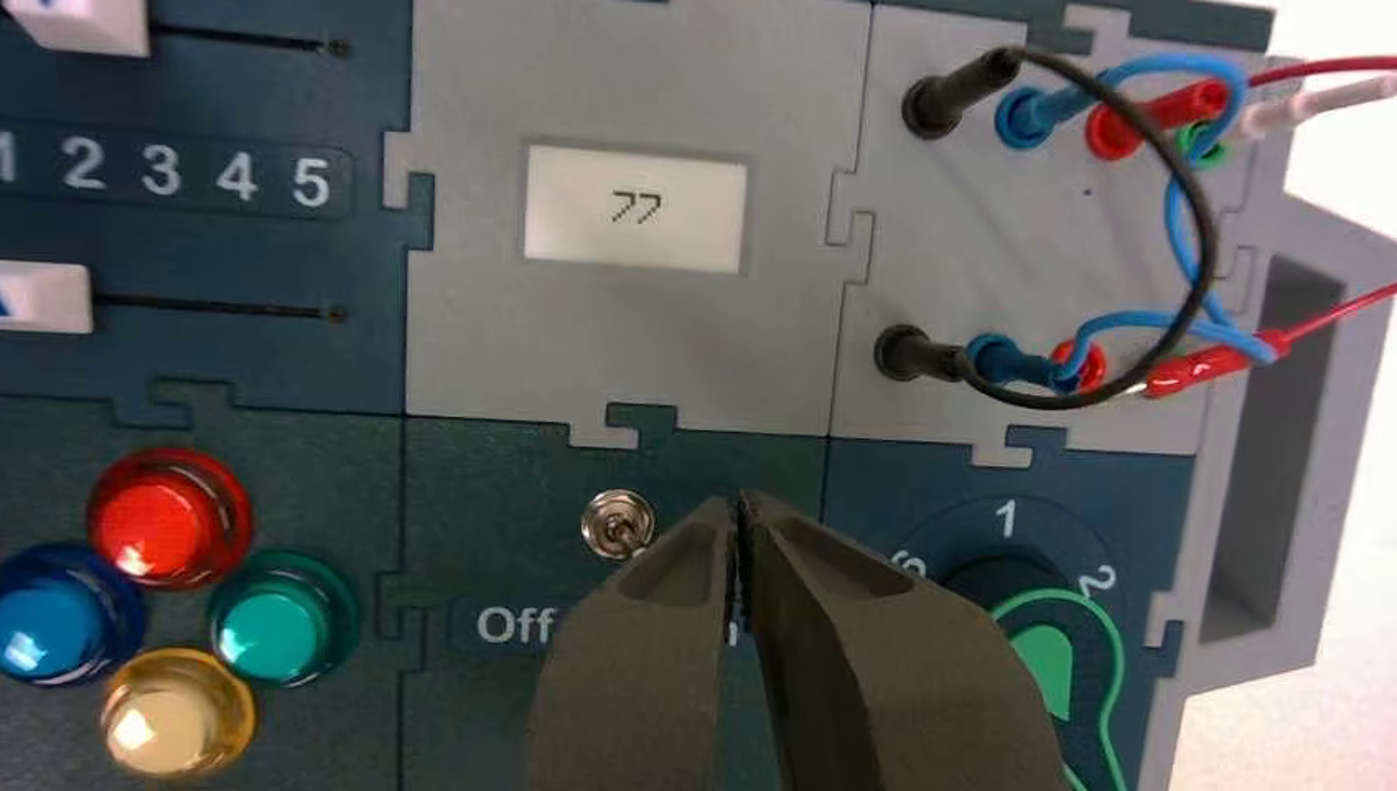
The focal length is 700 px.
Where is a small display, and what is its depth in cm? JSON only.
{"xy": [636, 205], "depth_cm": 15.8}
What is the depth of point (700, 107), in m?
0.156
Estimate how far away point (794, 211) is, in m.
0.162
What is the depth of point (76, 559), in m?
0.154
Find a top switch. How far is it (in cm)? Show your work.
Location: (618, 528)
Opposite edges: (580, 524), (656, 524)
Span in the image = 656 - 580 = 76 px
True span ≈ 1.8 cm
Distance from the camera = focal length * true span / span in the image = 700 * 1.8 / 76 = 16.6 cm
